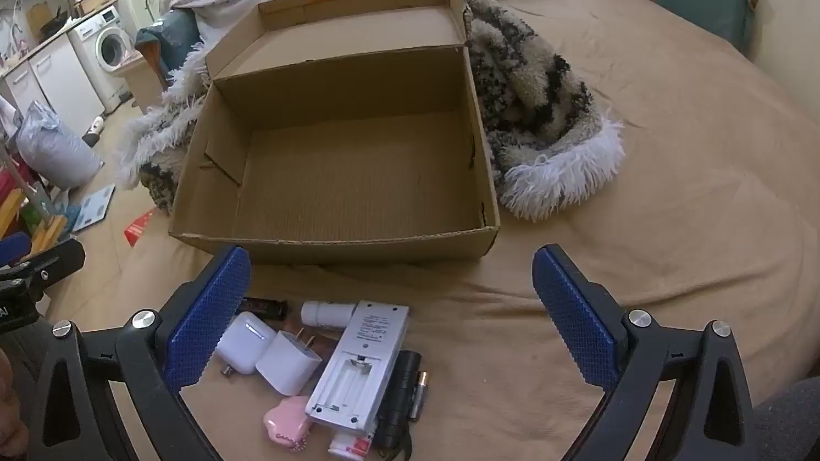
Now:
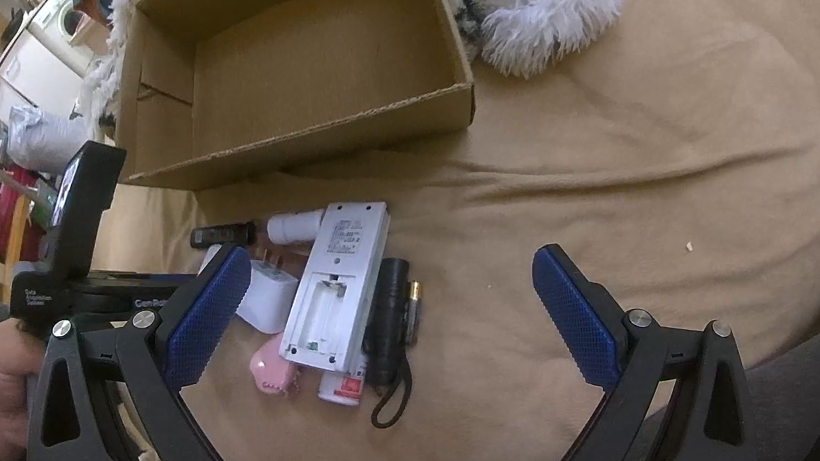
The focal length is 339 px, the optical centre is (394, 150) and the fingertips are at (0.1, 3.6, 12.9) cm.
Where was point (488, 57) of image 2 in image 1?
[506, 202]
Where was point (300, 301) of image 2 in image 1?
[330, 372]
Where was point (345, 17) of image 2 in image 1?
[393, 147]
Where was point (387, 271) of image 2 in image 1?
[403, 360]
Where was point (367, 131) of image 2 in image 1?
[402, 250]
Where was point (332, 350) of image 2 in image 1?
[354, 413]
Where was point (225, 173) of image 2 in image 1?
[267, 256]
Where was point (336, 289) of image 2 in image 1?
[360, 368]
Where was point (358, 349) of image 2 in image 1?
[374, 416]
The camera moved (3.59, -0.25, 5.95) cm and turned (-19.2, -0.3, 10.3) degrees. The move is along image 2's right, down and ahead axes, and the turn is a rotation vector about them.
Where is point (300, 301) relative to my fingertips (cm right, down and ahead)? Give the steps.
In image 1: (330, 372)
Lens distortion: too large to triangulate
Depth by eye ≈ 19.3 cm
Right of the camera ≈ -5.9 cm
Down from the camera ≈ 9.5 cm
From the fingertips = (right, down, depth) - fingertips = (-5.9, 9.5, 19.3) - (0.1, 3.6, 12.9) = (-6.0, 5.9, 6.4) cm
Between the fingers? no
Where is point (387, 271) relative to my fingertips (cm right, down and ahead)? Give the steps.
In image 1: (403, 360)
Lens distortion: too large to triangulate
Depth by eye ≈ 21.2 cm
Right of the camera ≈ -0.5 cm
Down from the camera ≈ 7.9 cm
From the fingertips = (right, down, depth) - fingertips = (-0.5, 7.9, 21.2) - (0.1, 3.6, 12.9) = (-0.6, 4.3, 8.3) cm
Between the fingers? no
